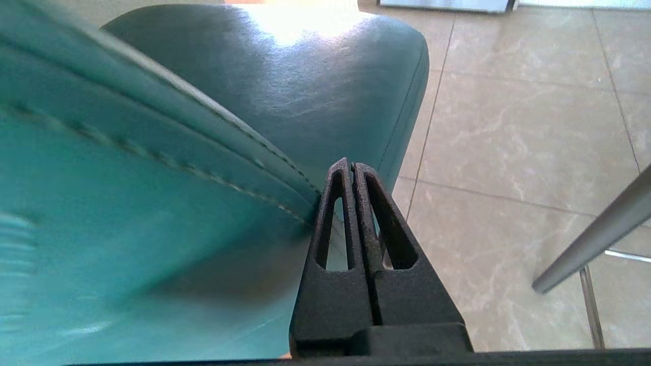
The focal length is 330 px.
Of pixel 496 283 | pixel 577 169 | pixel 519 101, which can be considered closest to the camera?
pixel 496 283

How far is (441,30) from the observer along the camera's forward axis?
1.561 m

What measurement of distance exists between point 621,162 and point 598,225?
628mm

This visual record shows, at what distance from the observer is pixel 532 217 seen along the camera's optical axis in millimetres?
892

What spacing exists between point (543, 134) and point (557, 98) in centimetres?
22.4

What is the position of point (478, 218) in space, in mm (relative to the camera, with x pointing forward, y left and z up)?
(906, -414, -97)

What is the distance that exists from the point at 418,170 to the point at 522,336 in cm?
51.7

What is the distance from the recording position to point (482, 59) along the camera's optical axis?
139.0cm

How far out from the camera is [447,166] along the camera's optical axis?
3.385 ft

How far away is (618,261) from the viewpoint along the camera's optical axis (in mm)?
796

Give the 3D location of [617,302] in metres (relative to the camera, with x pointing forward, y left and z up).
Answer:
(0.738, -0.656, -0.271)

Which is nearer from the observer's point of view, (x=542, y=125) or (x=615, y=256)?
(x=615, y=256)

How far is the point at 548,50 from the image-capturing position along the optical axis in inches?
54.73

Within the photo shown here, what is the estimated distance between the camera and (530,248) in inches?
32.93

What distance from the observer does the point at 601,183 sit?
94.5 cm

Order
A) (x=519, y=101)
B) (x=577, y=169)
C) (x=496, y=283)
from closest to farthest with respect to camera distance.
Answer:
(x=496, y=283) < (x=577, y=169) < (x=519, y=101)

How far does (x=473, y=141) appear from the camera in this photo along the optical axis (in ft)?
3.588

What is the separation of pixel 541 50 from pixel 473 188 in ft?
2.874

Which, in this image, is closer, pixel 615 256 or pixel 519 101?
pixel 615 256

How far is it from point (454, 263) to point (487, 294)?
0.100 m

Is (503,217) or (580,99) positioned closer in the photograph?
(503,217)

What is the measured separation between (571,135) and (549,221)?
38.8cm

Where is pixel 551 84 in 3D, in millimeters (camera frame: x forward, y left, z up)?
(1248, -853, 381)
